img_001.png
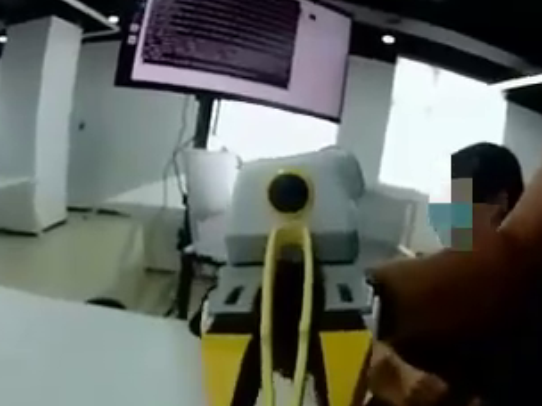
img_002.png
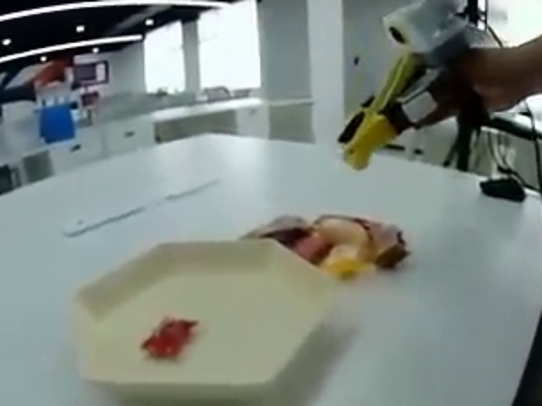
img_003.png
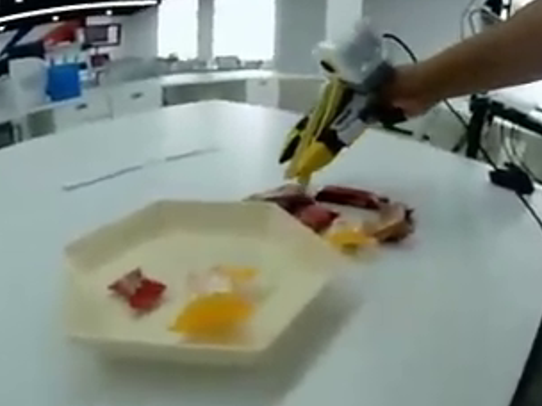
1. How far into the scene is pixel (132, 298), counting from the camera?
0.25 metres
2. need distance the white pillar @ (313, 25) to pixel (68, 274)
4.54 metres
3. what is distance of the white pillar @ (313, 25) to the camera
4.17 metres
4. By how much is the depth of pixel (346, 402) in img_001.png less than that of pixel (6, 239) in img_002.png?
0.43 metres
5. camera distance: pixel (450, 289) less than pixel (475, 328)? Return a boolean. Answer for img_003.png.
false
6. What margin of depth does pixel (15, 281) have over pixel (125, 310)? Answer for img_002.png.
0.08 metres
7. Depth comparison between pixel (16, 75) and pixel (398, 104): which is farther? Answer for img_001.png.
pixel (398, 104)
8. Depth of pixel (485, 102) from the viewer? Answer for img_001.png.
4.40 metres
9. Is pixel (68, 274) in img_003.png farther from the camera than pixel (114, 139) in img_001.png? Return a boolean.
false
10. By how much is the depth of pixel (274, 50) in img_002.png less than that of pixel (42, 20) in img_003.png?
0.81 metres
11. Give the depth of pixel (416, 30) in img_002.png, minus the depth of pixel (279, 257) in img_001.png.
0.13 metres
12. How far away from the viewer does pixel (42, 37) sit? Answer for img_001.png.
3.45 metres
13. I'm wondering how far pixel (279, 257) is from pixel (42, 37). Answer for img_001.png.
4.62 metres
